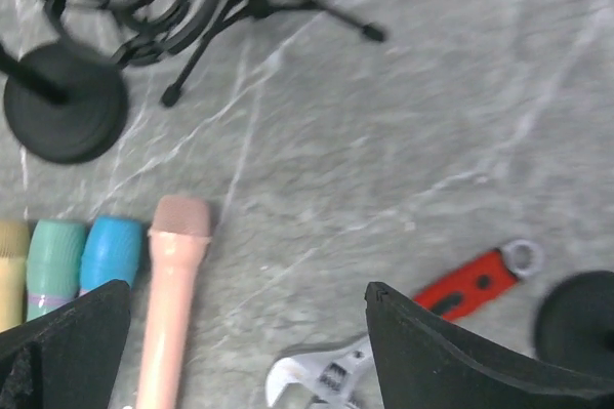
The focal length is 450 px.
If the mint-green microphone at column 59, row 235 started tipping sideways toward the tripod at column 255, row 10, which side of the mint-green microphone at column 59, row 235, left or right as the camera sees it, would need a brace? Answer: right
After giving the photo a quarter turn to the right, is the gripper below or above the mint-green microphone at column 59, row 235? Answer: below
